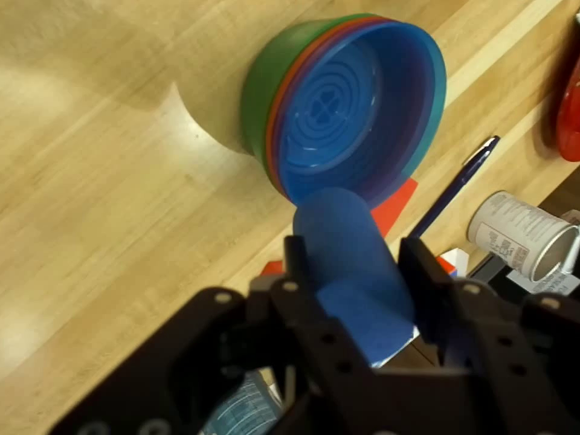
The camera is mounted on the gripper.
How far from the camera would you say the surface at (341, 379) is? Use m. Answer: Approx. 0.083 metres
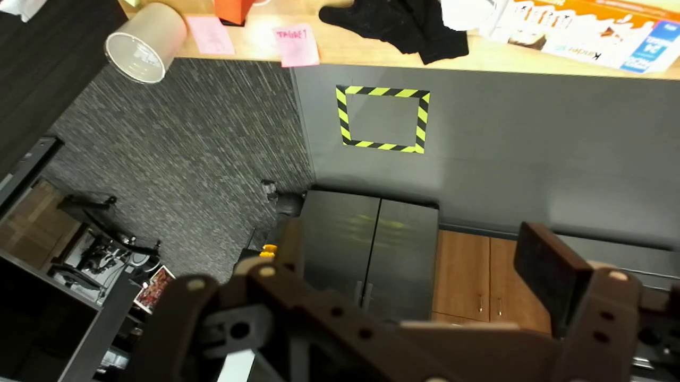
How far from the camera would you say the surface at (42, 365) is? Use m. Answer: Approx. 3.737 metres
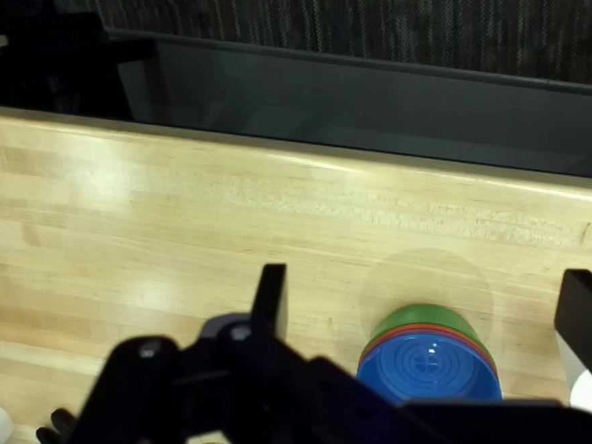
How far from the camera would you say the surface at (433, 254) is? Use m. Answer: Approx. 0.426 metres
